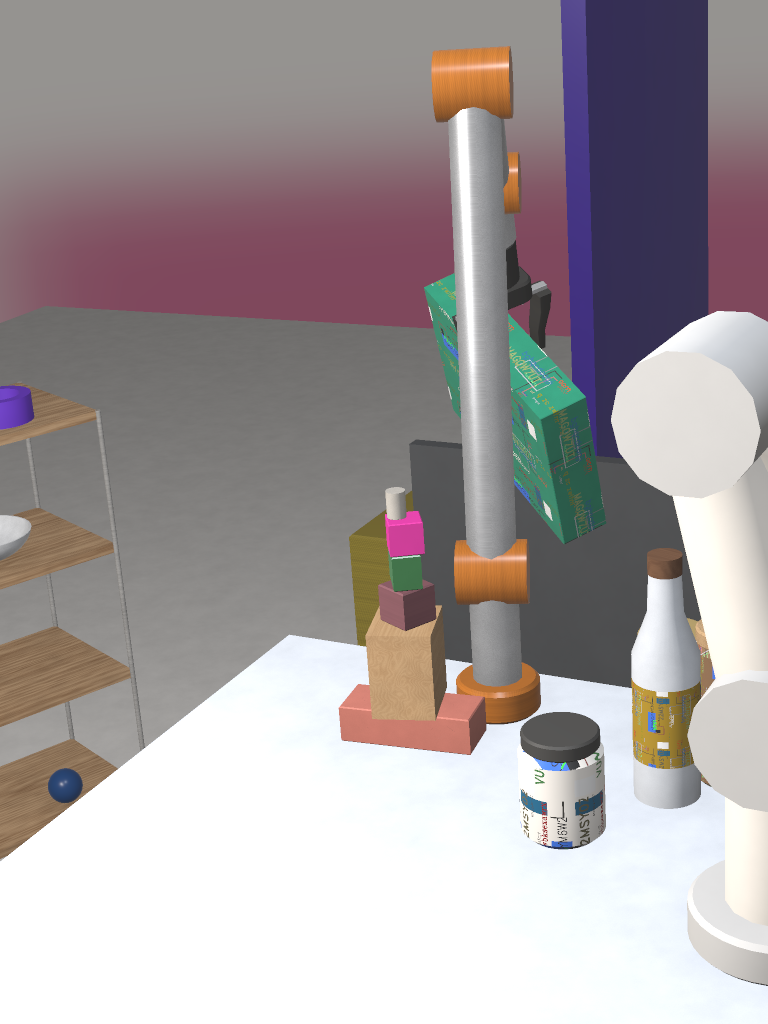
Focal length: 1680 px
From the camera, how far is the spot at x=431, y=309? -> 2.03m.
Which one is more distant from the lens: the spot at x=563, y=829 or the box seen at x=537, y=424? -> The box seen at x=537, y=424.
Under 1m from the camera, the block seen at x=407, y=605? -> Nope.
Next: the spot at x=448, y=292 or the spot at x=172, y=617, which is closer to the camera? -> The spot at x=448, y=292.
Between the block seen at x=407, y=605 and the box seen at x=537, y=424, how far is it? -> 0.35m.
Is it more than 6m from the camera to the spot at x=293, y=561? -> Nope.
